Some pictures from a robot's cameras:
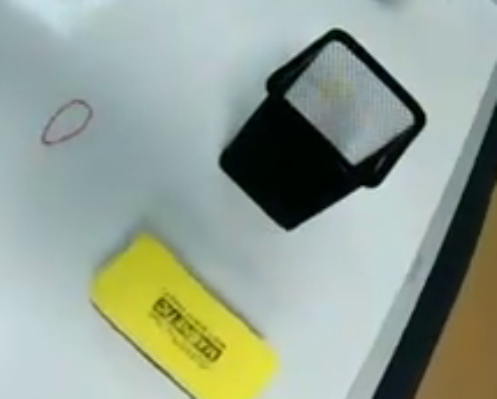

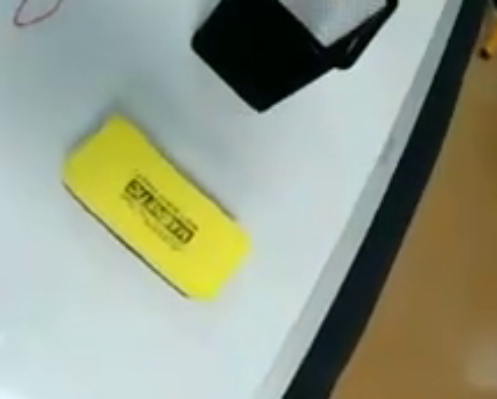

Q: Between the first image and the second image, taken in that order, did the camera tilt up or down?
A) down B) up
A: A
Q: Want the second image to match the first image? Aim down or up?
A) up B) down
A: A
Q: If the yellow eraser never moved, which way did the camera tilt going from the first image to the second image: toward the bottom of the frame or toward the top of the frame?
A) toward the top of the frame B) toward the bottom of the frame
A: B
